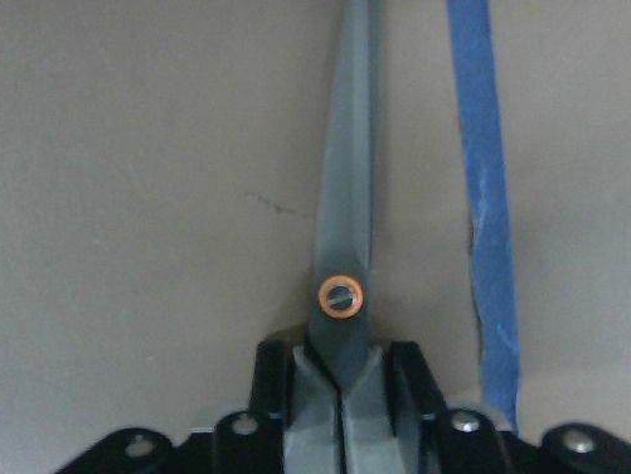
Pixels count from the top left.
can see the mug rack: NO
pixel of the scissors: (346, 199)
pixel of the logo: Not in the image
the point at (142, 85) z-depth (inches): 5
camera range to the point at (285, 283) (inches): 6
